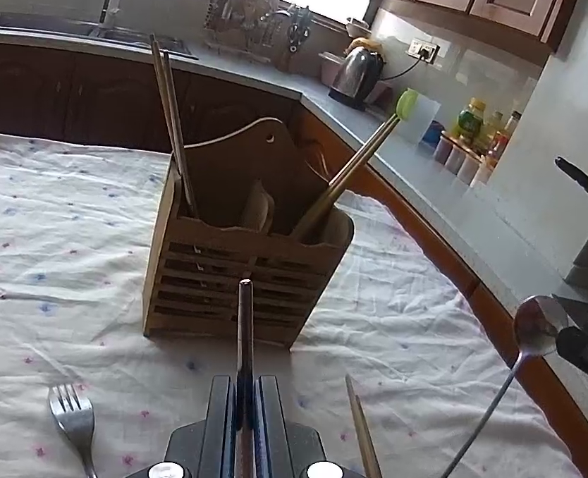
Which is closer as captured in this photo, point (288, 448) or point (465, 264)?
point (288, 448)

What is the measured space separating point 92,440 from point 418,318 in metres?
0.425

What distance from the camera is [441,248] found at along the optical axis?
788 mm

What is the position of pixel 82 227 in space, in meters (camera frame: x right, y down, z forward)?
(-0.227, -0.016, 0.434)

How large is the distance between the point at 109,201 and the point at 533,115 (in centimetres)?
103.6

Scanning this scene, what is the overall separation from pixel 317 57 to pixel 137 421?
1840 mm

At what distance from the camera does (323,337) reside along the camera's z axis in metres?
0.442

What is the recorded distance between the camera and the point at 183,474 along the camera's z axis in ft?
0.235

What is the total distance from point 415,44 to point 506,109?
0.669m

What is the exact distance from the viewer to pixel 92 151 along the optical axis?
0.568 metres

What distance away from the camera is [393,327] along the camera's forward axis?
20.06 inches

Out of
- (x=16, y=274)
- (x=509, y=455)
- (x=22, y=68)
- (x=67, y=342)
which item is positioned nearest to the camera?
(x=67, y=342)

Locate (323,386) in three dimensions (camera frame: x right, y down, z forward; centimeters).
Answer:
(2.9, 13.3, 38.1)

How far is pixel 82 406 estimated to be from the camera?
0.256 metres

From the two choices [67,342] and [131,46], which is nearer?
[67,342]

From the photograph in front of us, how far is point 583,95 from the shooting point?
2.808 feet

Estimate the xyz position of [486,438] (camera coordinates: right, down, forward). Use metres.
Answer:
(0.211, 0.204, 0.399)

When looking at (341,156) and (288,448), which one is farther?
(341,156)

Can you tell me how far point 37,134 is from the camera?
1.155 m

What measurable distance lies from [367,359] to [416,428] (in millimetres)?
91

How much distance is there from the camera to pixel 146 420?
0.279m

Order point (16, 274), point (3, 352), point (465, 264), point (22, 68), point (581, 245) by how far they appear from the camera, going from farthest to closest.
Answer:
point (22, 68) → point (581, 245) → point (465, 264) → point (16, 274) → point (3, 352)

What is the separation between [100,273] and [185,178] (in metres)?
0.150
